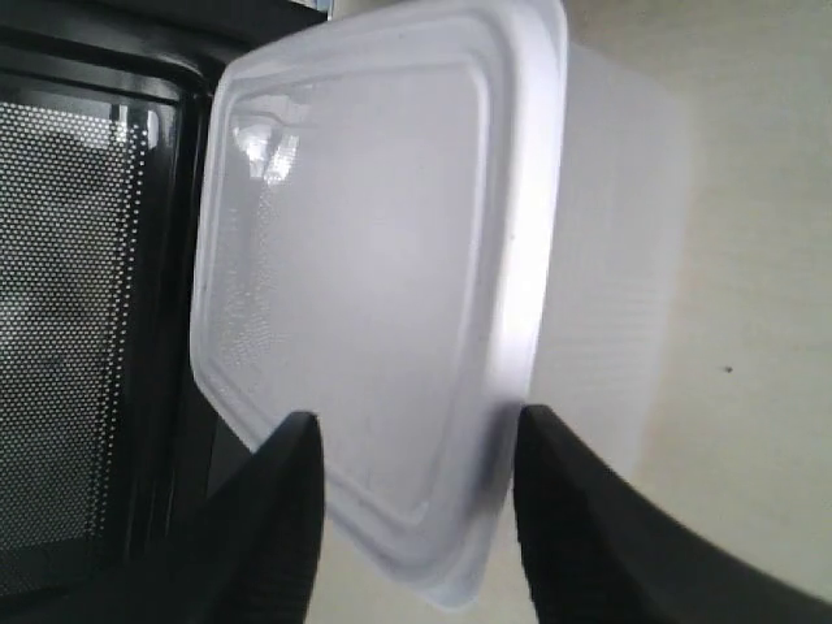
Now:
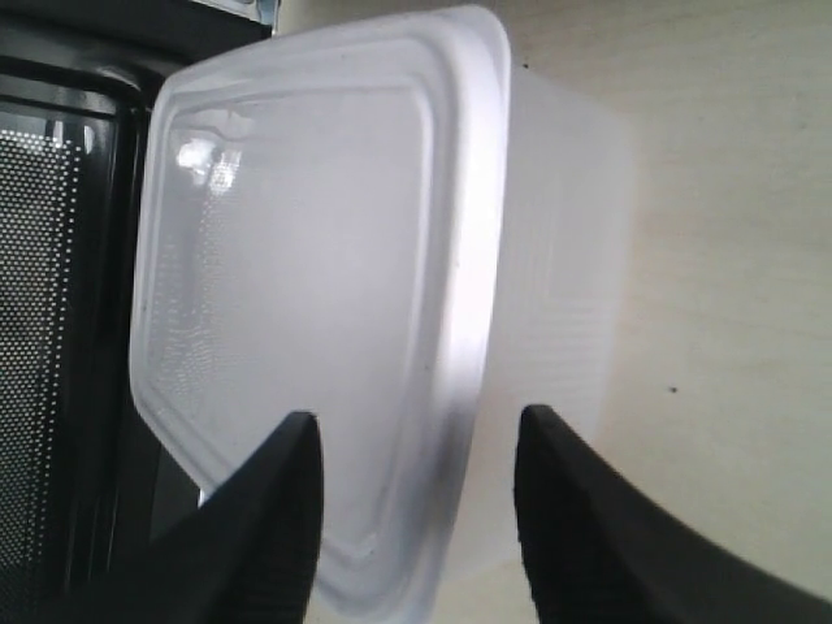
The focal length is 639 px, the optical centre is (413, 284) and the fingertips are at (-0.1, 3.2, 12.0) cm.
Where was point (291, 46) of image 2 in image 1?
[350, 27]
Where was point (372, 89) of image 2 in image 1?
[429, 67]
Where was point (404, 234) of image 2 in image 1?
[459, 209]
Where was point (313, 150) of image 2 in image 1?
[369, 129]
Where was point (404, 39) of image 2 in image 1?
[463, 17]
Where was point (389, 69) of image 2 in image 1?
[446, 47]
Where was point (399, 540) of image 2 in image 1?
[451, 511]
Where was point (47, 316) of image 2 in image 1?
[112, 303]
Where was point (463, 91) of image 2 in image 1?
[520, 66]
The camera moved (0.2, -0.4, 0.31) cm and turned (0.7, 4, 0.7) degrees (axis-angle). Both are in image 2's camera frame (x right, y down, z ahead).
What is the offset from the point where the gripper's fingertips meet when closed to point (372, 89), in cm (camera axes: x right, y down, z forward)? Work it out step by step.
Same point in image 1: (429, 67)
Lens distortion: small
Without the rotation = (429, 67) rotated by (-0.7, -4, -0.7) degrees = (382, 76)
Disparity in y = 76 − 89 = -13 px
Pixels from centre = 76 − 284 = -208 px
Depth = (focal length × move down − pixels from centre × move ahead) / disparity = (639 × (-0.4) − (-208) × 0.31) / (-13) = (-255.6 − (-64.48)) / (-13) = -191.12 / (-13) = 14.7 cm
Right of the camera = (x − centre x) × depth / focal length = (372 − 413) × 14.7 / 639 = -0.9 cm
Down from the camera = (y − centre y) × depth / focal length = (89 − 284) × 14.7 / 639 = -4.5 cm
From the fingertips = (right, down, depth) − fingertips = (-0.9, -4.5, 14.7) − (-0.1, 3.2, 12.0) = (-0.8, -7.7, 2.7) cm
Would closing now pinch that exact spot? no
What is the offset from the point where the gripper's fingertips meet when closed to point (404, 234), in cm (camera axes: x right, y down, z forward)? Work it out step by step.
Same point in image 1: (459, 209)
Lens distortion: small
Without the rotation = (459, 209) rotated by (-0.7, -4, -0.7) degrees = (413, 217)
Disparity in y = 217 − 234 = -17 px
Pixels from centre = 217 − 284 = -67 px
Depth = (focal length × move down − pixels from centre × move ahead) / disparity = (639 × (-0.4) − (-67) × 0.31) / (-17) = (-255.6 − (-20.77)) / (-17) = -234.83 / (-17) = 13.8 cm
Right of the camera = (x − centre x) × depth / focal length = (404 − 413) × 13.8 / 639 = -0.2 cm
Down from the camera = (y − centre y) × depth / focal length = (234 − 284) × 13.8 / 639 = -1.1 cm
From the fingertips = (right, down, depth) − fingertips = (-0.2, -1.1, 13.8) − (-0.1, 3.2, 12.0) = (-0.1, -4.3, 1.8) cm
Would closing now pinch that exact spot? no
